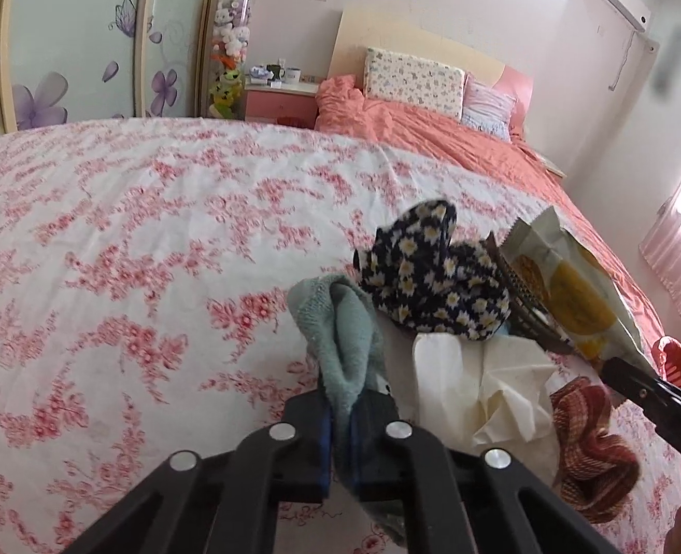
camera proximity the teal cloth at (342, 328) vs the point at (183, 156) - The teal cloth at (342, 328)
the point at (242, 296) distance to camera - 174 mm
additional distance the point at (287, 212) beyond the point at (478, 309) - 92 mm
